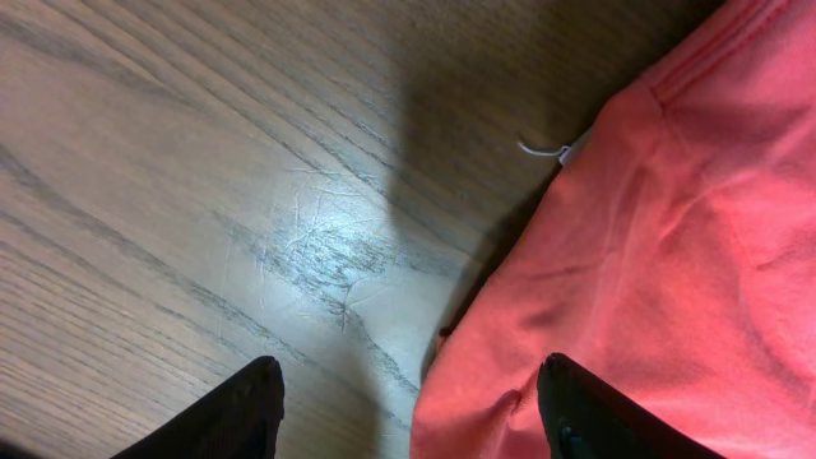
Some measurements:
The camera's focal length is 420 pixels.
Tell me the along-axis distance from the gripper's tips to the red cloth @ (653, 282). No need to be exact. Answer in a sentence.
Looking down the gripper's axis, the fingertips are behind the red cloth @ (653, 282) by 0.06 meters.
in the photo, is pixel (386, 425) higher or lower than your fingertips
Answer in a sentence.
Pixel (386, 425) is lower in the photo.
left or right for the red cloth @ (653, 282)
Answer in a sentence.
To reach the red cloth @ (653, 282), the hand has to go right.
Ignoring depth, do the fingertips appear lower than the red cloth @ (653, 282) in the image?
Yes.
